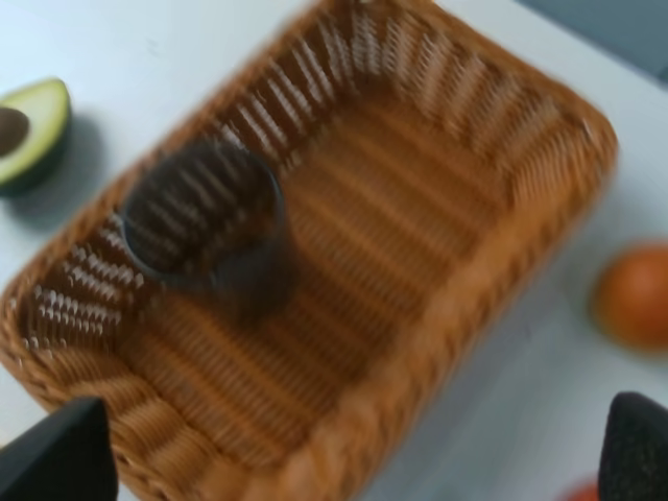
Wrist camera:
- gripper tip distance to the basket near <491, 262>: 211 mm
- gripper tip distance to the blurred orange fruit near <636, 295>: 253 mm
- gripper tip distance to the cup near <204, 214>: 267 mm
